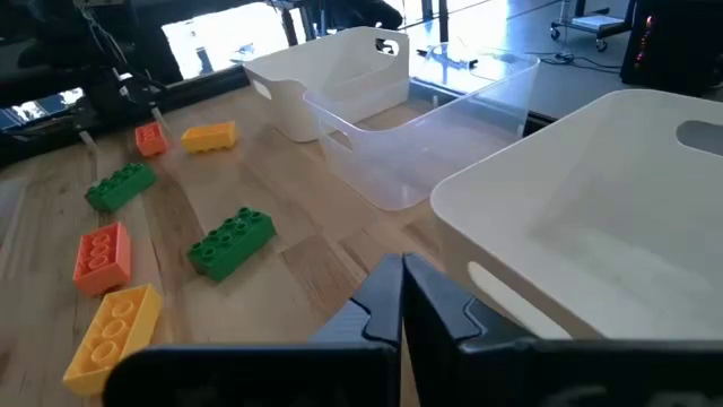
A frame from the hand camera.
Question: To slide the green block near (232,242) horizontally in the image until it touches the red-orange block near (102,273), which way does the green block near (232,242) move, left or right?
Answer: Left

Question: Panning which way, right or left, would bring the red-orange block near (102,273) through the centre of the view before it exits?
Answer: Left

